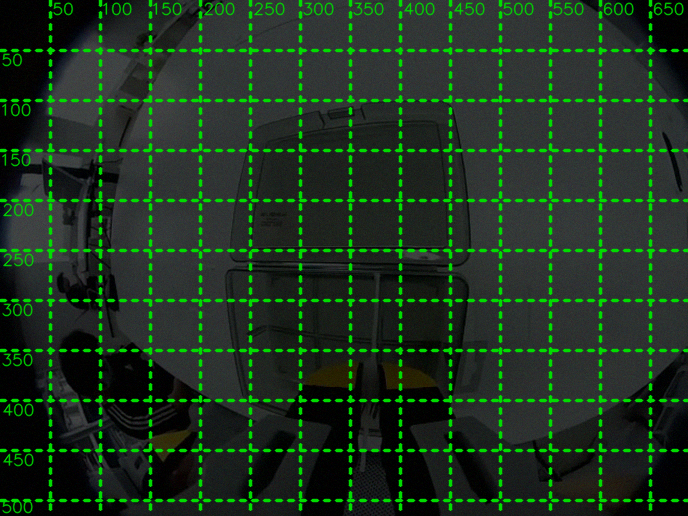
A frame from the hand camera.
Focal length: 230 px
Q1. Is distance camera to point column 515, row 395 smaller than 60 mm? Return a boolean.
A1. False

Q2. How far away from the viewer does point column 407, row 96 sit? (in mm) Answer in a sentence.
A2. Measured from the camera, point column 407, row 96 is 158 mm away.

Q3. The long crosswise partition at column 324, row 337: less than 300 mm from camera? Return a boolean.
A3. True

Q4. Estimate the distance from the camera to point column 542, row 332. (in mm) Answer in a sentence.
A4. Along the camera's viewing axis, point column 542, row 332 is 140 mm out.

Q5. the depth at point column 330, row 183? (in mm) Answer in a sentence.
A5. Point column 330, row 183 has a depth from the camera of 155 mm.

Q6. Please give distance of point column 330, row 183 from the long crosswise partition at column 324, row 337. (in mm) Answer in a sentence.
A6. The vector from point column 330, row 183 to the long crosswise partition at column 324, row 337 has a length of 122 mm.

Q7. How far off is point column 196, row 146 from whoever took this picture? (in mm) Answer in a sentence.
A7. The distance between the lens and point column 196, row 146 is 214 mm.

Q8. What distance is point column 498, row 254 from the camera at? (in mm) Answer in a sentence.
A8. The distance between the lens and point column 498, row 254 is 149 mm.

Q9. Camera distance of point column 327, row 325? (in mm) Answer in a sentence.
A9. Judging by eye, point column 327, row 325 is 178 mm from the camera.

